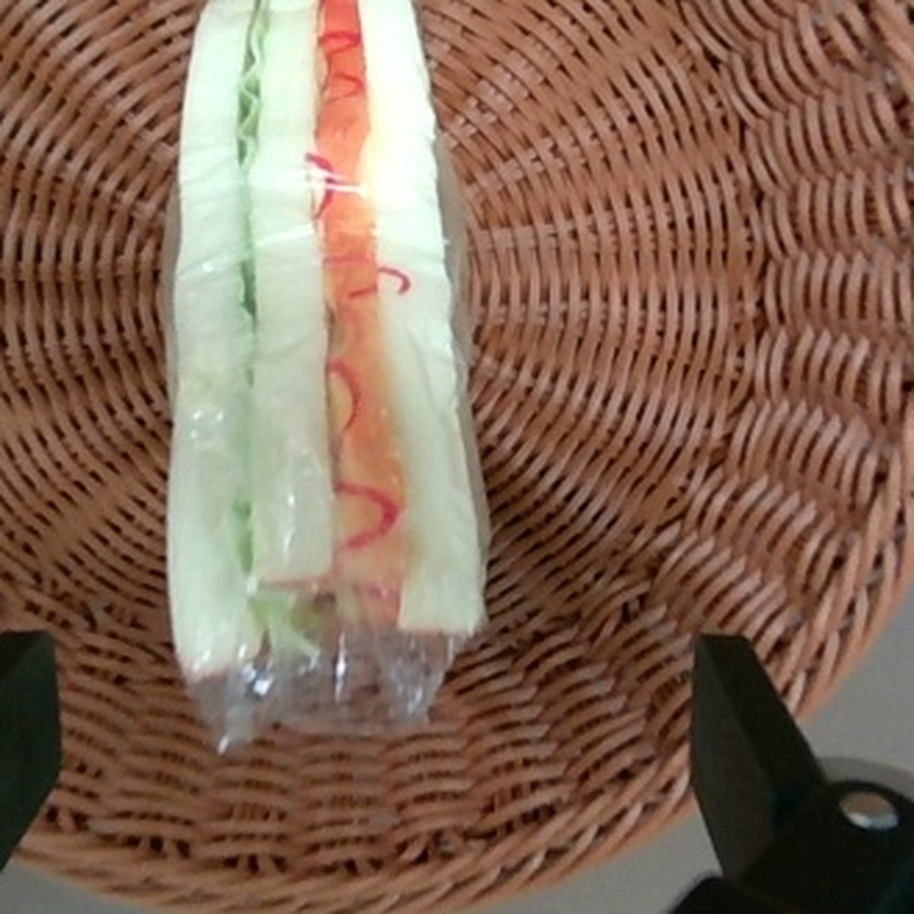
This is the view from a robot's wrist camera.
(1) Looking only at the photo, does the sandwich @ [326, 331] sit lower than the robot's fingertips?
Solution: no
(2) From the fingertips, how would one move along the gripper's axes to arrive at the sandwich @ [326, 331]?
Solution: left 1.0 centimetres; up 4.5 centimetres; forward 2.2 centimetres
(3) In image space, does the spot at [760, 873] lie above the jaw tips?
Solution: no
